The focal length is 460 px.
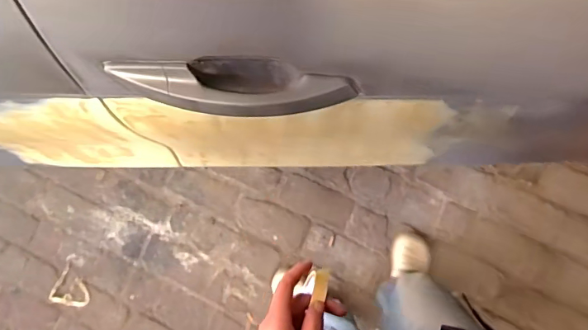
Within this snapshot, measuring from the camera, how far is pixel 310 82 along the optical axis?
46.8 cm

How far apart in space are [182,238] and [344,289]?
0.531 m

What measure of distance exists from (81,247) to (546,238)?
1.438 metres

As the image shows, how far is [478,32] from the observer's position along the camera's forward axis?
471 mm

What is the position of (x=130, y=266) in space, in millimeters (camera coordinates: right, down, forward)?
(-515, 321, 1425)

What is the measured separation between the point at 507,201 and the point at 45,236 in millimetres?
1433

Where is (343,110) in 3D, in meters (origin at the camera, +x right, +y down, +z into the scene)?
(0.059, -0.066, 0.571)

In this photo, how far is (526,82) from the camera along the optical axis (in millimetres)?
510

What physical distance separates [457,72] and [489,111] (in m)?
0.095

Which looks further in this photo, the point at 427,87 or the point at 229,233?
the point at 229,233

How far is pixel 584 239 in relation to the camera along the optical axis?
4.721ft

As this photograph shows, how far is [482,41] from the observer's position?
477 mm

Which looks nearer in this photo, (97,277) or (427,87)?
(427,87)

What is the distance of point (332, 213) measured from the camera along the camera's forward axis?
144.5cm

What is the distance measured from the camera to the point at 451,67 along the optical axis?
505 mm

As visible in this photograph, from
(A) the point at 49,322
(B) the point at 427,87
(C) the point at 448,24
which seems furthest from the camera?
(A) the point at 49,322

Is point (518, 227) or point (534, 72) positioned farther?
point (518, 227)

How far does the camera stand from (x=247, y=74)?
0.485 meters

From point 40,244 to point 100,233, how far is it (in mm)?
186

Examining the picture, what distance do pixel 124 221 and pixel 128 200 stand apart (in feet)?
0.235

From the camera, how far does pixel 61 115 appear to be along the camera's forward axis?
55.0 cm

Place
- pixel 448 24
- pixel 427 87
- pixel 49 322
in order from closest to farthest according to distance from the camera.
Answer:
pixel 448 24, pixel 427 87, pixel 49 322

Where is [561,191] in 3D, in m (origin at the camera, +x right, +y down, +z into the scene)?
(0.794, 0.080, 1.435)
